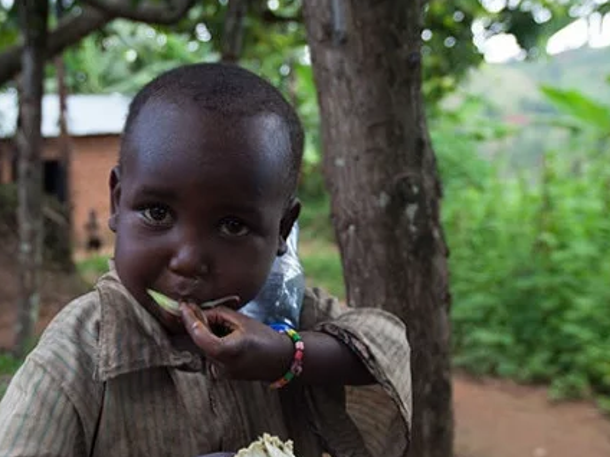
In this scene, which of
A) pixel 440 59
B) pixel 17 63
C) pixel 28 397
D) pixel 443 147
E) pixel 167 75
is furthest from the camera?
pixel 443 147

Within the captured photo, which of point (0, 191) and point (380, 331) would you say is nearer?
point (380, 331)

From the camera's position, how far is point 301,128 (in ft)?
3.50

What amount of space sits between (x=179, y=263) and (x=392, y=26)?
3.53ft

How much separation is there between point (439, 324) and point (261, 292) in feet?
3.13

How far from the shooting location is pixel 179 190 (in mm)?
852

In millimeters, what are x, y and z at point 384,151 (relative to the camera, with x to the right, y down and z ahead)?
(196, -192, 1741)

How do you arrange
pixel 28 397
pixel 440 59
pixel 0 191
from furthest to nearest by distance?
pixel 0 191
pixel 440 59
pixel 28 397

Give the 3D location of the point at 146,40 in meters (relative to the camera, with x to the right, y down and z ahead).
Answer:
(-3.52, -4.10, 14.61)

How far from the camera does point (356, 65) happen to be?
1.72 m

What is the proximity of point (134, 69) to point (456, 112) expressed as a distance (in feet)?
29.2

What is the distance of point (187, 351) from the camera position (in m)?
0.93

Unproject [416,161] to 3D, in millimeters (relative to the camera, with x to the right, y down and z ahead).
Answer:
(280, -168, 1776)

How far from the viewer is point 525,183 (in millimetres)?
7558

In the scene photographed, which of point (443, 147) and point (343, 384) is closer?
point (343, 384)

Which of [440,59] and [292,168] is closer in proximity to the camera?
[292,168]

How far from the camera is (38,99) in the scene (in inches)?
176

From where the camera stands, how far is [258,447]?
817 millimetres

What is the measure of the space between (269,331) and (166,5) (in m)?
5.37

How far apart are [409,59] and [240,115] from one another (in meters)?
0.96

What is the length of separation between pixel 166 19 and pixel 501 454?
429 cm

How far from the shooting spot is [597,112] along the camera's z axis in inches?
332

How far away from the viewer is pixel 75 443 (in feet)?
2.78
